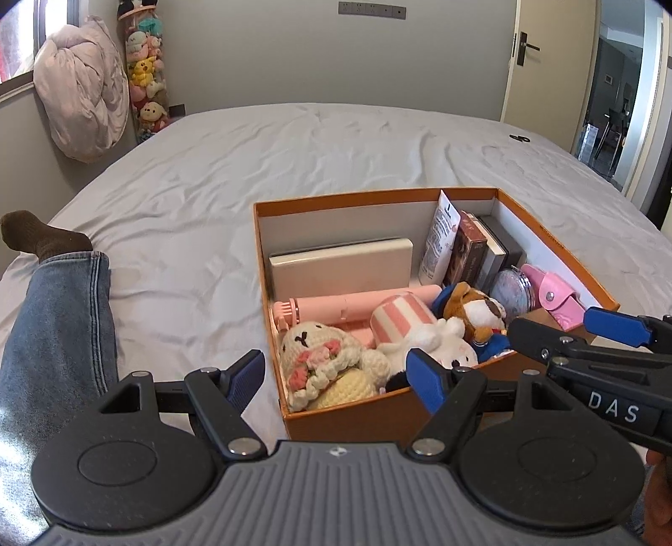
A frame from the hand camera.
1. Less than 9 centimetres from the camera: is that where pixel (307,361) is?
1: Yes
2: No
2
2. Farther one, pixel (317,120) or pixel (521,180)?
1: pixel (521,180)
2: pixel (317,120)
2
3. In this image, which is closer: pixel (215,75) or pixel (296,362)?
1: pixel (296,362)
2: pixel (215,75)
1
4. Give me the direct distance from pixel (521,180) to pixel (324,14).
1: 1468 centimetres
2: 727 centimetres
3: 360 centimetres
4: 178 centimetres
4
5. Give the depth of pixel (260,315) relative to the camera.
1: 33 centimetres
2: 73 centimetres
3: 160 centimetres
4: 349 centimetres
1
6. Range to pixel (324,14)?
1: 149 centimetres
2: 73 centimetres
1
